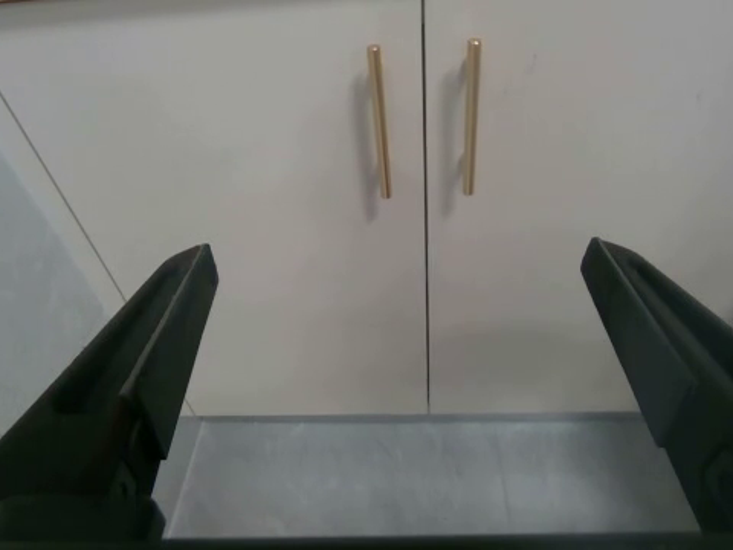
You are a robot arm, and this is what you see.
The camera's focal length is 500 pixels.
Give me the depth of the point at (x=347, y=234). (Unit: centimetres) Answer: Around 54.7 cm.
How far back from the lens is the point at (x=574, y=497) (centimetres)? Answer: Its depth is about 80.3 cm.
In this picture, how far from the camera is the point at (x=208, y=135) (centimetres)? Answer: Its depth is about 46.4 cm.
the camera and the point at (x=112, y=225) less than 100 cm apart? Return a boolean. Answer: true
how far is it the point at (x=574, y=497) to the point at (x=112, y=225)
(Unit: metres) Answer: Best guess: 0.789 m.
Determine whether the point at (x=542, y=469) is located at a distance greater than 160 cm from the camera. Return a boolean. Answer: false
